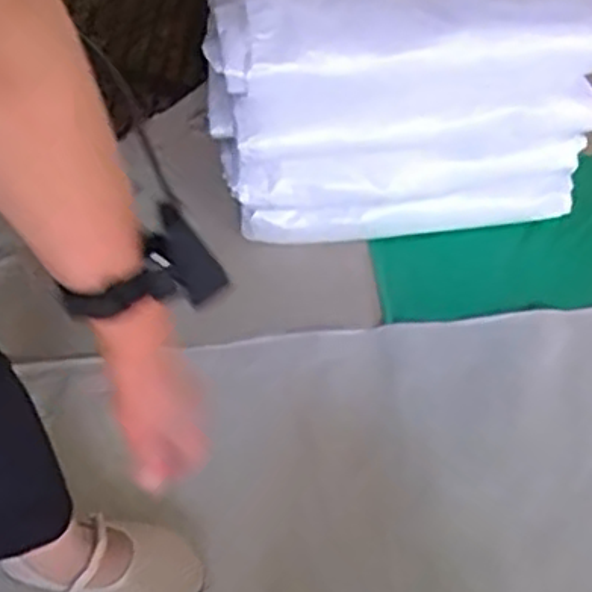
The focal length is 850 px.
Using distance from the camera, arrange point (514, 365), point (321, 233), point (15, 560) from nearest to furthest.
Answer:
point (15, 560)
point (514, 365)
point (321, 233)

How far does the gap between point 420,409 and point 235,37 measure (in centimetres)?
59.4

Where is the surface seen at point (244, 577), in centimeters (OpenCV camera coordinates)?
(-6.1, 34.0, 105.8)

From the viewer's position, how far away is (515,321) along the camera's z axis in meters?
1.291

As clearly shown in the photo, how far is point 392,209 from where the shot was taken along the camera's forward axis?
137.1 cm

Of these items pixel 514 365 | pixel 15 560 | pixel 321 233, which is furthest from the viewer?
pixel 321 233

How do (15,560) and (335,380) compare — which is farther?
(335,380)

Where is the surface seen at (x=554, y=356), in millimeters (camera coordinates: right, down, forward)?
(385, 90, 1242)

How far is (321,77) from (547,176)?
0.426 meters

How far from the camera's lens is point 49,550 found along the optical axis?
1.030 m

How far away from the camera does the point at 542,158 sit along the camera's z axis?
134.2 cm

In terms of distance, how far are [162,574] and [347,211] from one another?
60.5 centimetres

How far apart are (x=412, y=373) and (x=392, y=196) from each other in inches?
11.51

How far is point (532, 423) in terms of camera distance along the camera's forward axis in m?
1.191

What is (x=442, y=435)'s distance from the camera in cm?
119.2

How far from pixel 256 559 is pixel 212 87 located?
0.678 metres

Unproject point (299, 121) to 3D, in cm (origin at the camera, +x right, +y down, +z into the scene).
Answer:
(0.5, -25.6, 124.0)

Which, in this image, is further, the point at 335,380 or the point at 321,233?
the point at 321,233

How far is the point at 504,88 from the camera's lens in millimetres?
1272

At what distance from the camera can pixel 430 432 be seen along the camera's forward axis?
47.12 inches

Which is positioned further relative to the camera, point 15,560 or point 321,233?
point 321,233

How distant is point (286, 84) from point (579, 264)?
600 millimetres

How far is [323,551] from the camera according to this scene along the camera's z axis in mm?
1061
